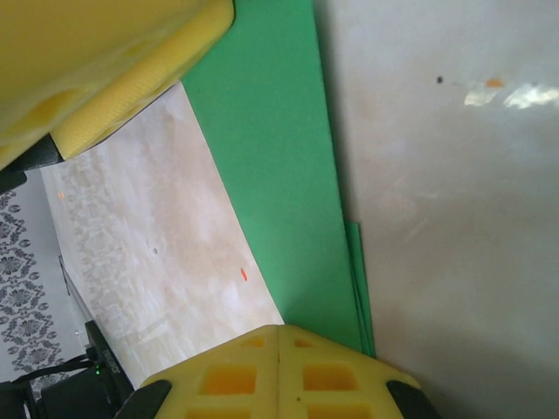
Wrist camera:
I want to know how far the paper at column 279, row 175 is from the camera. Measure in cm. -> Somewhere near 7.8 cm.
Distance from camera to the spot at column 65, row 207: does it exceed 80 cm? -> no
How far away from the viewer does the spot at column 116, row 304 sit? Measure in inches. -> Looks like 10.9 in.
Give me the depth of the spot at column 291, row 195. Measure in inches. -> Its depth is about 3.0 in.
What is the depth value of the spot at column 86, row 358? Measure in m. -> The depth is 0.357 m.
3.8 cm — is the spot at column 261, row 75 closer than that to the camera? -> no
